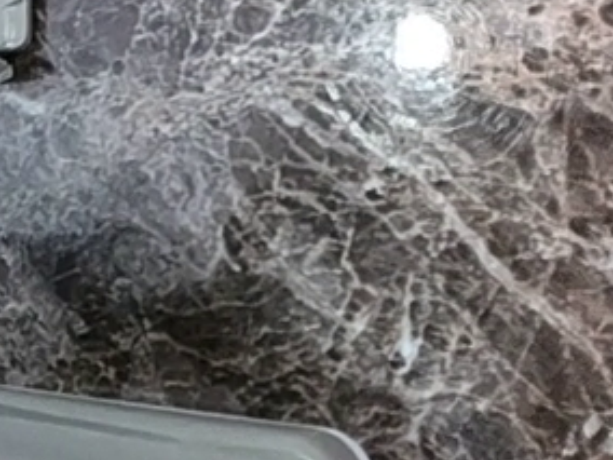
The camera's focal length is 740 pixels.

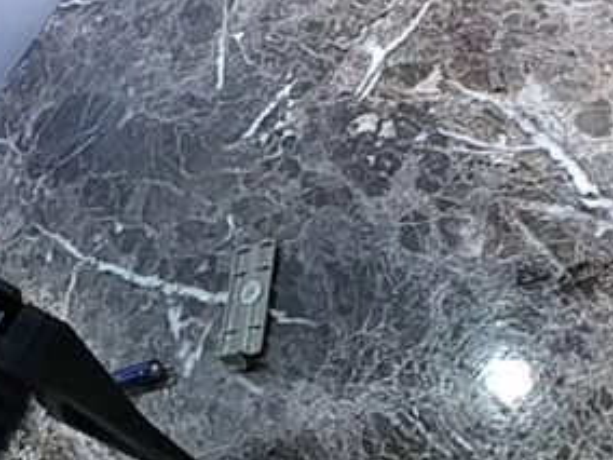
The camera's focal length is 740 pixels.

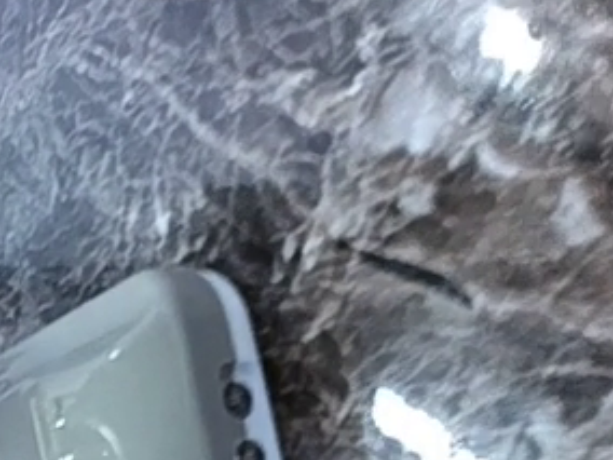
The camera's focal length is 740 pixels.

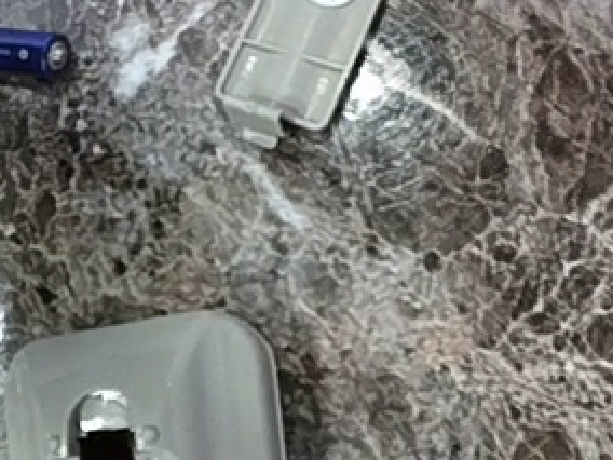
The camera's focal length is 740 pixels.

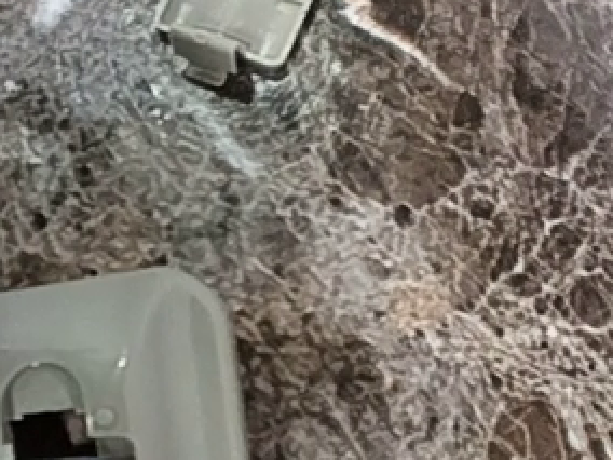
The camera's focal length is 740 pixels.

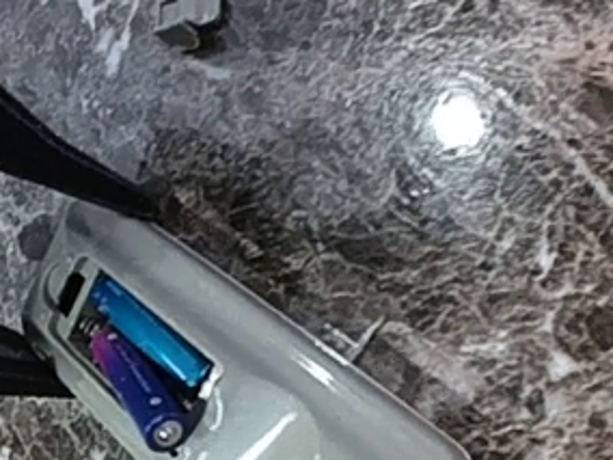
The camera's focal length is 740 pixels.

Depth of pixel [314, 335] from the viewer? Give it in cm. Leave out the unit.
17
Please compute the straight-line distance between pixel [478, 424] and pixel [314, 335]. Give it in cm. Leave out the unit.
4
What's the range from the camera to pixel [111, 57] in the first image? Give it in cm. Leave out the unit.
15
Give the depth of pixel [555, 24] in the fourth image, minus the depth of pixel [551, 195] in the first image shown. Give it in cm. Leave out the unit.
3
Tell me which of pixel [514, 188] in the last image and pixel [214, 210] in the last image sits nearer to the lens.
pixel [514, 188] in the last image
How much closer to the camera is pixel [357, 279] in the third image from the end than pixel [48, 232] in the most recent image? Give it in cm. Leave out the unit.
10
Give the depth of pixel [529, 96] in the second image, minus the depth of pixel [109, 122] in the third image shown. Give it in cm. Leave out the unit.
16
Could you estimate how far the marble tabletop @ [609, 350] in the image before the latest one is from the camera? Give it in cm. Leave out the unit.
11
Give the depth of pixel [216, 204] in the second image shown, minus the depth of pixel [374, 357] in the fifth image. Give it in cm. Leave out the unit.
27
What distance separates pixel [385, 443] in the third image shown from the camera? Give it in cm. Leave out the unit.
9
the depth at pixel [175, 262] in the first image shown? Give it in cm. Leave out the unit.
13
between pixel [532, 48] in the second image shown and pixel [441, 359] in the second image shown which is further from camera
pixel [532, 48] in the second image shown
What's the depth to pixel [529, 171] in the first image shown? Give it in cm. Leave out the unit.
10
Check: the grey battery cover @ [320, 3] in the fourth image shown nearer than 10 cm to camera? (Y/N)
N.
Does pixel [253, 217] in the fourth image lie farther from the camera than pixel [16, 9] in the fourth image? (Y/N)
N.
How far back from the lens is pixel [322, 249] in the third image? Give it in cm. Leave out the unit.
10
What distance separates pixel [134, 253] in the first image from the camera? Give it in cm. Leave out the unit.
14
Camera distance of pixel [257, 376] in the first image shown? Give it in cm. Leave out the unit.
12
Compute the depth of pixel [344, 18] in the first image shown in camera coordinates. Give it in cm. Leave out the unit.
12
